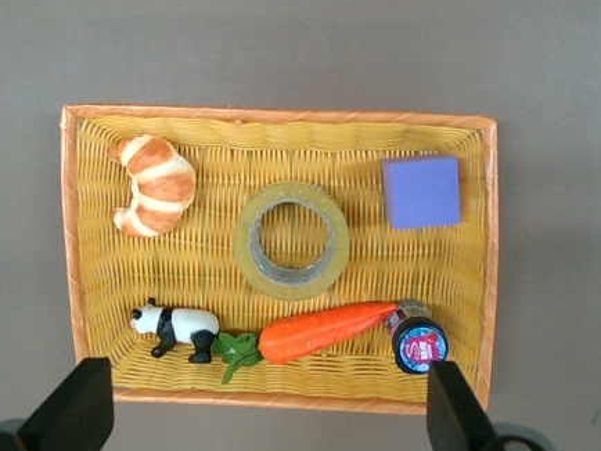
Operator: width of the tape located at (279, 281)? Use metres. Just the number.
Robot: 0.111
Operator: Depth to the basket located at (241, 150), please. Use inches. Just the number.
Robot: 21.5
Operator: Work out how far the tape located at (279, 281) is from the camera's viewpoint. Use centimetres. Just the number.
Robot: 52.7
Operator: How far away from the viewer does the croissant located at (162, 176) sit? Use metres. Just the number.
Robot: 0.502
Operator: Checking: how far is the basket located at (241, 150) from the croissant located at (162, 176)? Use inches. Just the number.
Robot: 3.4
